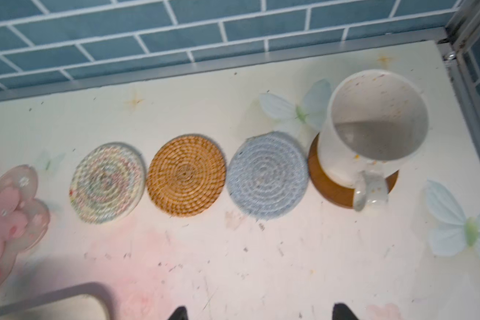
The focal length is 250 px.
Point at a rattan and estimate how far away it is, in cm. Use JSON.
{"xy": [106, 189], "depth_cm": 34.1}
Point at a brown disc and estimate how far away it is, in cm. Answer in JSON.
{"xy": [187, 167], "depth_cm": 33.7}
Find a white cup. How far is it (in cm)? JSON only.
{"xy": [367, 106], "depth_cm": 27.9}
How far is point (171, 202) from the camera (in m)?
0.32
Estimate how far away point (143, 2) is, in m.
0.32
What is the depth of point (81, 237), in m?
0.33
